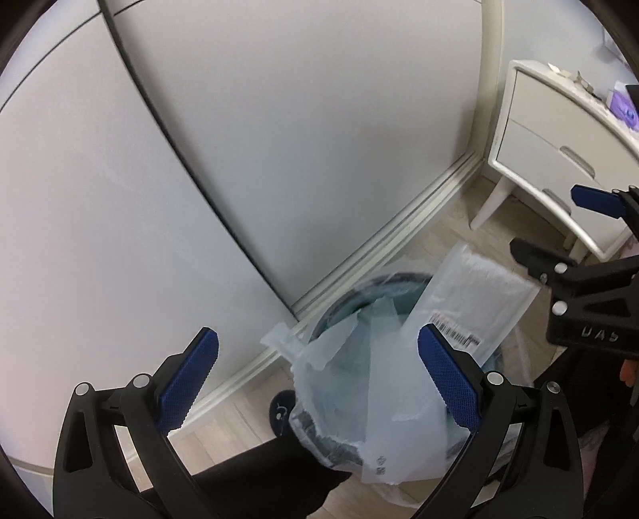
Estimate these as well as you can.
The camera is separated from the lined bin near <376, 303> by 11.6 inches.
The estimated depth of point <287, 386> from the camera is 22.1 inches.
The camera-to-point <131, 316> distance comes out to 7.4 inches.
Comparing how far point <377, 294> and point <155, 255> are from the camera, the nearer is point <155, 255>.
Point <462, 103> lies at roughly 17.9 inches from the camera.
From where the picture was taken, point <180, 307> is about 9.1 inches away.
